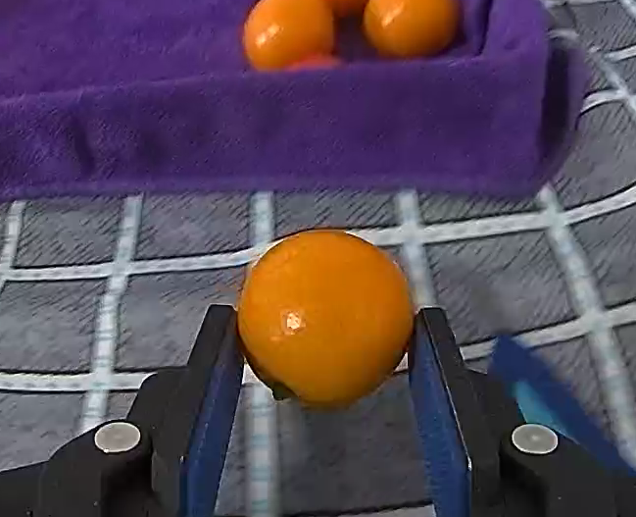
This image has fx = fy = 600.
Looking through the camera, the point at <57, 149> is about 6.7 inches away.
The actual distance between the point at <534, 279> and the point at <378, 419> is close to 2.2 inches.
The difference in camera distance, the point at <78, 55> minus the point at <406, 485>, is 4.0 inches.
